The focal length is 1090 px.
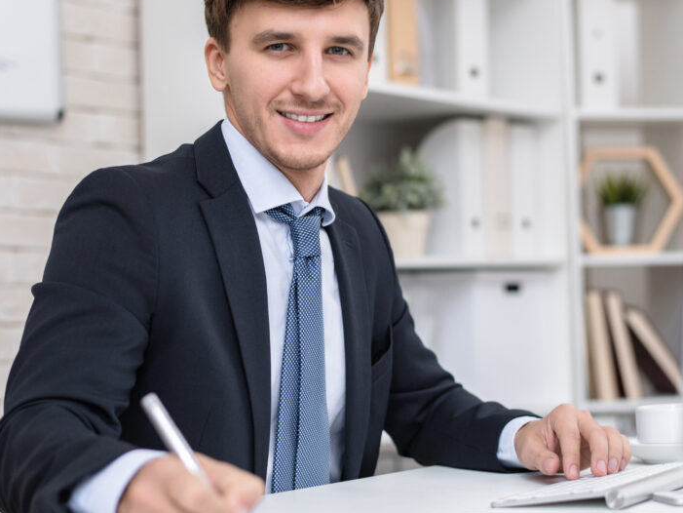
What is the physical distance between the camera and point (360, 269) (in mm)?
1541

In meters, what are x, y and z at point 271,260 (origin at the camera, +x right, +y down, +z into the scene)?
(-0.09, 0.01, 1.40)

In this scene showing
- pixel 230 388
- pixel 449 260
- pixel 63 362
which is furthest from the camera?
pixel 449 260

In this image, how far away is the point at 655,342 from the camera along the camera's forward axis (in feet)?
10.5

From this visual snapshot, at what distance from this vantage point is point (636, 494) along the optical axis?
1.03 m

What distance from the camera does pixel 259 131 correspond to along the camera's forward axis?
4.76ft

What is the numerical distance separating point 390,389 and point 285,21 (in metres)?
0.56

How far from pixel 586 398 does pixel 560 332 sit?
203 millimetres

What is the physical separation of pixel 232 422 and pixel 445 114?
186 cm

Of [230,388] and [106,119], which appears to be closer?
[230,388]

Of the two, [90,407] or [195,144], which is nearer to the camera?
[90,407]

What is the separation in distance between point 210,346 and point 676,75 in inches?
99.0

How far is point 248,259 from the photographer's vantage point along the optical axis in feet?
4.29

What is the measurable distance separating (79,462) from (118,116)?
165cm

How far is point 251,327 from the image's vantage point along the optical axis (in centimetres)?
127

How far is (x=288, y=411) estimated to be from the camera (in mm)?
1320

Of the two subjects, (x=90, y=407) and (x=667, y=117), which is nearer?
(x=90, y=407)

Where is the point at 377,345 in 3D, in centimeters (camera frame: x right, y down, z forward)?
(5, 13, 158)

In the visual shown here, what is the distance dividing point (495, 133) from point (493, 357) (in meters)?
0.62

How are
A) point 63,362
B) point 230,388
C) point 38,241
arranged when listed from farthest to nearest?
point 38,241 > point 230,388 > point 63,362

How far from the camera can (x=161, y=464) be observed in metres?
0.84

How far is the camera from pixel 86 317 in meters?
1.10

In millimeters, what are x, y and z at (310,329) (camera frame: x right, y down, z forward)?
(-39, 90, 1349)
